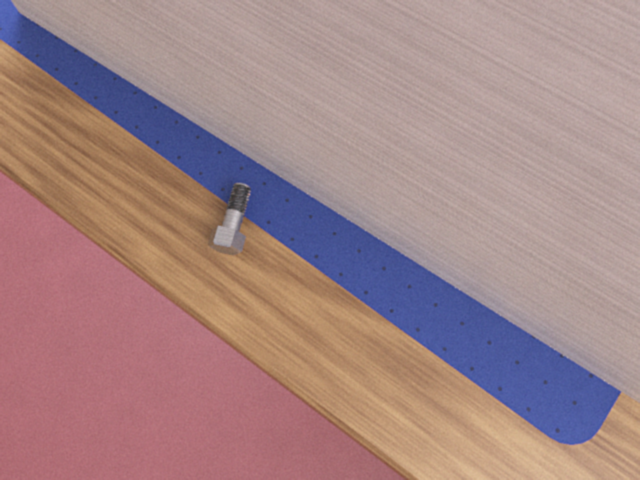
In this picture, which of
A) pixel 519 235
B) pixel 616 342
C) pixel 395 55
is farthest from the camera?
pixel 616 342

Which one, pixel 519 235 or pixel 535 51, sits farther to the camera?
pixel 519 235

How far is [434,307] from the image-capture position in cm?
24.7

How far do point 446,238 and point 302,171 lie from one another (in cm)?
6.5

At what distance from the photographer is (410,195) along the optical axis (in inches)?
8.03

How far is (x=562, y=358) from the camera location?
24.0cm

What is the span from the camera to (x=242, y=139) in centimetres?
25.7

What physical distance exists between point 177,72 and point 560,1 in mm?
166

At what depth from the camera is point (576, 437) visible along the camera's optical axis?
230 mm

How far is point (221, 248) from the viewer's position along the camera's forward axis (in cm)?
24.8

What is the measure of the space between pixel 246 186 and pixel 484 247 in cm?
10.3

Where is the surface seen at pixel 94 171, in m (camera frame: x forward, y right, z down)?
(0.270, -0.099, -0.030)

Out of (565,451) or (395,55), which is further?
(565,451)

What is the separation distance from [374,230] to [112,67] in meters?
0.142

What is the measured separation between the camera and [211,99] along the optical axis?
24.0 cm

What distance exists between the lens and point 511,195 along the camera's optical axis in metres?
0.166

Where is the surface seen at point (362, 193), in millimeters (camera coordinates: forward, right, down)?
(227, 16, -17)
